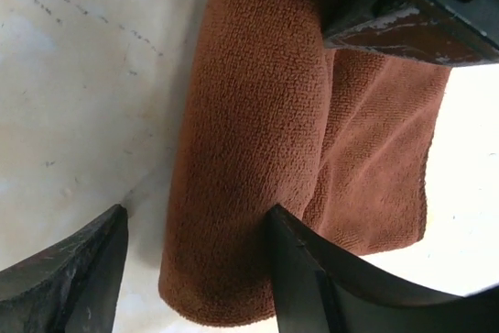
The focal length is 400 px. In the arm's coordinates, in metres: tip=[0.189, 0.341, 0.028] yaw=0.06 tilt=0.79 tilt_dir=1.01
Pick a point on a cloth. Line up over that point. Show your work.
Cloth: pixel (310, 116)
Going straight down, the gripper lands at: (196, 210)
Gap right in the image ~ 0.030 m
Gap up in the image ~ 0.036 m
Image right, in the arm's axes = (cos(yaw), sin(yaw)) = (cos(0.06), sin(0.06)) = (0.998, 0.060)
Image up, in the arm's axes = (-sin(yaw), cos(yaw)) = (-0.060, 0.998)
Move = gap right * image right + gap up * image up = 0.030 * (0.998, 0.060) + 0.036 * (-0.060, 0.998) = (0.028, 0.038) m
New position = tip + move = (0.189, 0.341) + (0.028, 0.038) = (0.217, 0.379) m
Distance to move = sqrt(0.028**2 + 0.038**2) = 0.047 m
Lined up to begin with (within 0.02 m)? 0.047 >= 0.02, so no
